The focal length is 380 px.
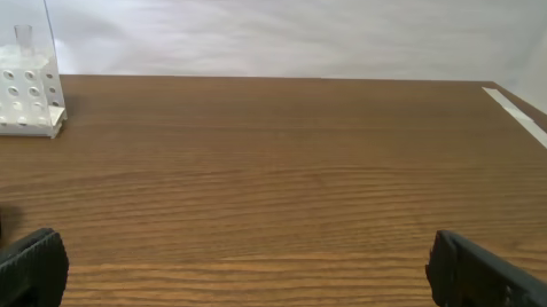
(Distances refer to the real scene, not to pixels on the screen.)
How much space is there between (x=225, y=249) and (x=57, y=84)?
0.881 ft

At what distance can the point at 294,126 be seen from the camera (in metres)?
0.51

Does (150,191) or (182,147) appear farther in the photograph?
(182,147)

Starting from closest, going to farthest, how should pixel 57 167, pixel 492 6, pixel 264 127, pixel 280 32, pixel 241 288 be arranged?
pixel 241 288 → pixel 57 167 → pixel 264 127 → pixel 280 32 → pixel 492 6

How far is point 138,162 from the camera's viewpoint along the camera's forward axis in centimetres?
40.6

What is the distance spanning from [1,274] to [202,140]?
0.39m

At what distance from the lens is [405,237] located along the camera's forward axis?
361mm

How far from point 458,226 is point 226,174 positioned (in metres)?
0.24

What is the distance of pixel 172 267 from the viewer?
0.979ft

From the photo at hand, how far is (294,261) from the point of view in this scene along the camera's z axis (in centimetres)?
32.1

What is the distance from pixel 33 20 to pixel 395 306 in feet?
1.93

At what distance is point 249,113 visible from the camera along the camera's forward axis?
0.53 m

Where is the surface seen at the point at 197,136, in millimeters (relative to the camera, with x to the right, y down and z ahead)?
(-95, -21, 461)

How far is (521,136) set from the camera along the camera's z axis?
0.56 m

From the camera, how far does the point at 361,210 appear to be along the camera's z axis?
0.39 metres

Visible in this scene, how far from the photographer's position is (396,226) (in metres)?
0.37

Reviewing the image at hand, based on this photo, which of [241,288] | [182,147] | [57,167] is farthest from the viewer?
[182,147]

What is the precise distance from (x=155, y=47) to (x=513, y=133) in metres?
0.55

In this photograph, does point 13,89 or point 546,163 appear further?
point 546,163

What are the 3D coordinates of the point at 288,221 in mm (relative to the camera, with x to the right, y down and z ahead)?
(13, 64, 358)

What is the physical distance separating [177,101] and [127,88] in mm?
86

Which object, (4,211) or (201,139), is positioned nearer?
(4,211)

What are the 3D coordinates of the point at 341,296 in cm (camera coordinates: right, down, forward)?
(5.2, 11.0, 29.8)
